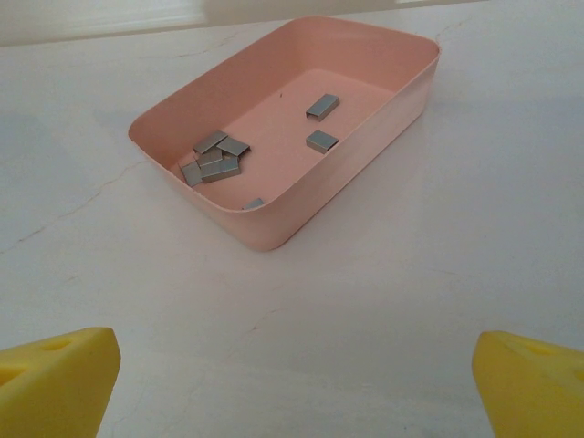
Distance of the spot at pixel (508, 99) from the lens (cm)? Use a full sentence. In this image, the depth of the spot at pixel (508, 99) is roughly 24.7 centimetres.
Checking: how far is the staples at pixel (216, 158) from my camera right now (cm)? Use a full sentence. Seen from the camera, the staples at pixel (216, 158) lies at a depth of 25.4 centimetres.
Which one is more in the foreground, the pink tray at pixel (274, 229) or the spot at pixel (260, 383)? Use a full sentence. Out of the pink tray at pixel (274, 229) and the spot at pixel (260, 383), closest to the camera is the spot at pixel (260, 383).
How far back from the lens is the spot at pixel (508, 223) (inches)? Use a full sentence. The camera is separated from the spot at pixel (508, 223) by 7.3 inches.
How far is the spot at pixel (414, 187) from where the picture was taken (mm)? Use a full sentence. The range from the camera to the spot at pixel (414, 187) is 213 millimetres.
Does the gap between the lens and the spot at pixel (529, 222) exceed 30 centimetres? No.
